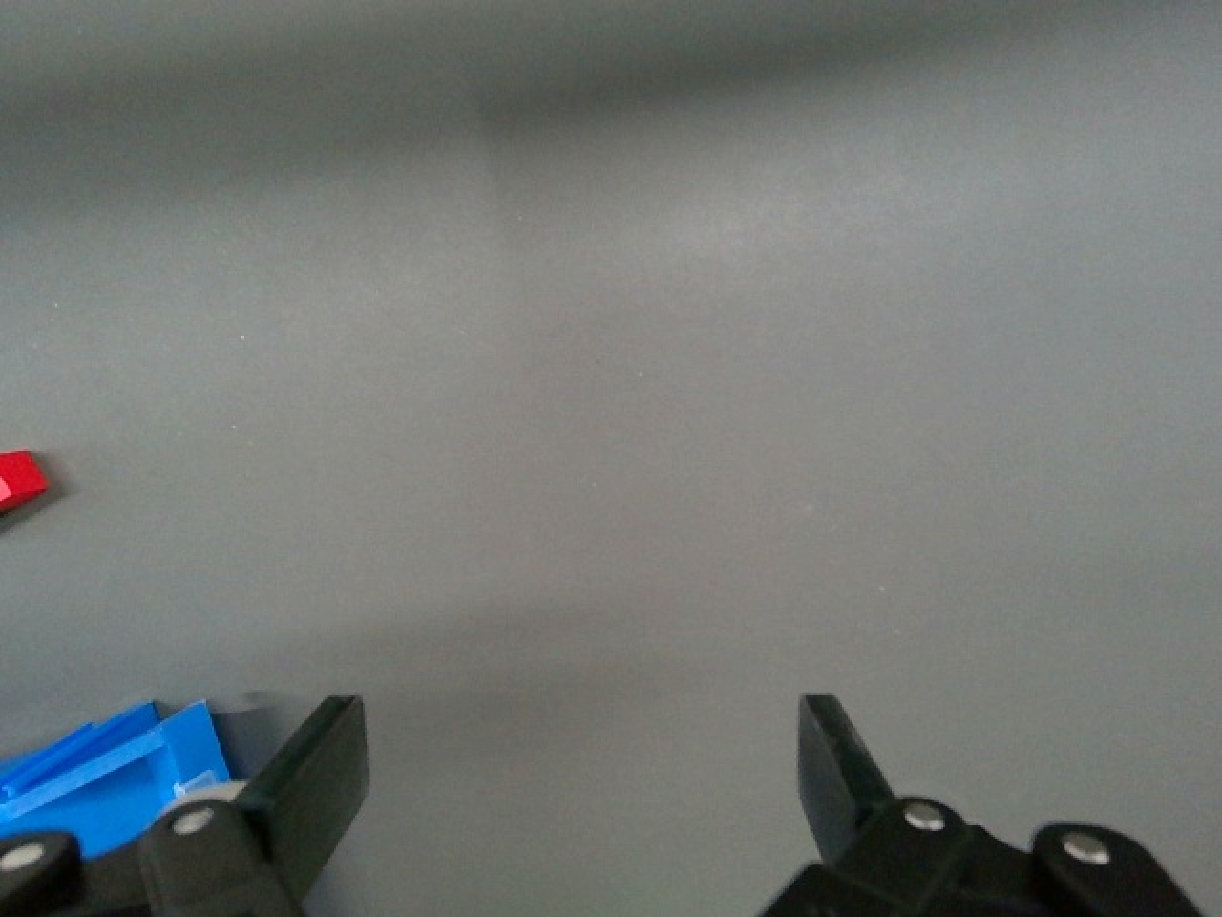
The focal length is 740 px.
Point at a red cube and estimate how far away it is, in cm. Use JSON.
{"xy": [20, 482], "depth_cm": 56.7}
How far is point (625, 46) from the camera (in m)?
0.529
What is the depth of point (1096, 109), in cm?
52.2
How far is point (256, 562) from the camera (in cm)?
58.9
